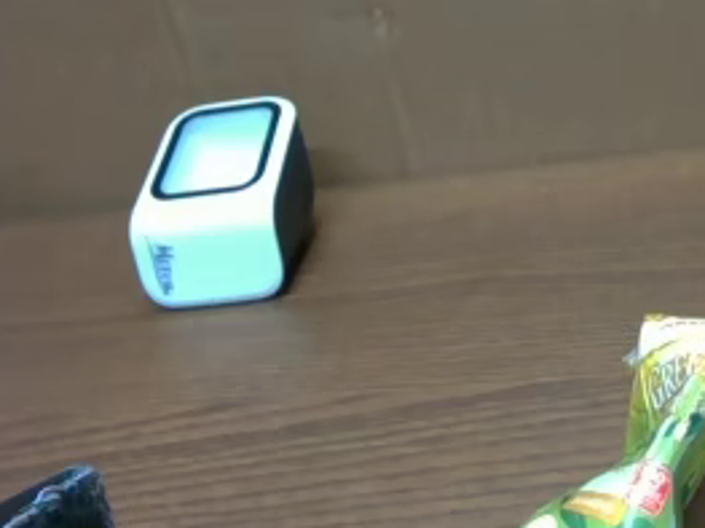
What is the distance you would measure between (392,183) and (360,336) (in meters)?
0.206

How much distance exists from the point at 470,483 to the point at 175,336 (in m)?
0.231

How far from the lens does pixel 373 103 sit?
0.643 metres

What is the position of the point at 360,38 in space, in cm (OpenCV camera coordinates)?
(0.7, -16.0, 61.9)

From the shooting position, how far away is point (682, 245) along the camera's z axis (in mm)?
480

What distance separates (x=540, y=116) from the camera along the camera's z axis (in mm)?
610

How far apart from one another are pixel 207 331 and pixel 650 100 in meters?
0.329

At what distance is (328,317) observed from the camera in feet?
1.669

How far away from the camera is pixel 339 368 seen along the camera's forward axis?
0.462 m

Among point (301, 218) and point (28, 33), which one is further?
point (28, 33)

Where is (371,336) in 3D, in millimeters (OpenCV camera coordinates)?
(12, 38, 480)

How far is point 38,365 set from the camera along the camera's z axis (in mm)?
547

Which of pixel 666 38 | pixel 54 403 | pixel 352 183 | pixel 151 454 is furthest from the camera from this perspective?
pixel 352 183

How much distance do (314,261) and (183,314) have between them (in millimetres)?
85

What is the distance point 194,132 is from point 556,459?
33.9cm

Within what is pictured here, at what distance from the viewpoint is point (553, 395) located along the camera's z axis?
1.303 ft

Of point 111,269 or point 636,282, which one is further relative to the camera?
point 111,269

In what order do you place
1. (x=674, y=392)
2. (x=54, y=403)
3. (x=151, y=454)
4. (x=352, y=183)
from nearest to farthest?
1. (x=674, y=392)
2. (x=151, y=454)
3. (x=54, y=403)
4. (x=352, y=183)

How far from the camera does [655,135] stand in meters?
0.591

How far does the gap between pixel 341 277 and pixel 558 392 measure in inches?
7.38

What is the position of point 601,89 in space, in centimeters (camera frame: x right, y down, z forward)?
(17.5, -12.2, 58.5)

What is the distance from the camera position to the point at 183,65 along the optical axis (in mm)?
670
